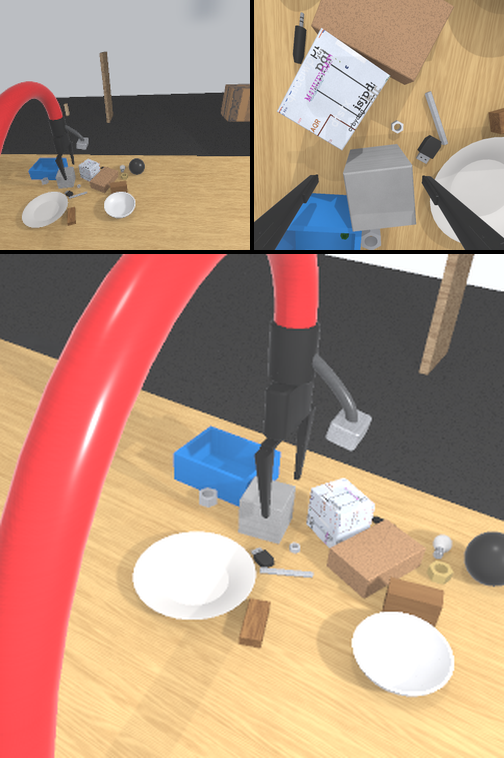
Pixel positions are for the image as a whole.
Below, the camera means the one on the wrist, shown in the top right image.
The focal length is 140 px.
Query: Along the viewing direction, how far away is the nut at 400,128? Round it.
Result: It's about 16 cm away.
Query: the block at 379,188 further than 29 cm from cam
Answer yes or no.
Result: No.
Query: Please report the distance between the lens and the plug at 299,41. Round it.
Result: Approximately 13 cm.
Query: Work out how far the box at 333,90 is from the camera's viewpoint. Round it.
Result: Close to 9 cm.
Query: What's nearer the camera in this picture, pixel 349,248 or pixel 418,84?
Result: I'd say pixel 418,84.
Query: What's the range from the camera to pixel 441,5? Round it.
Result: Close to 12 cm.
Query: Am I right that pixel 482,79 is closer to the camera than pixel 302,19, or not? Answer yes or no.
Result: No.
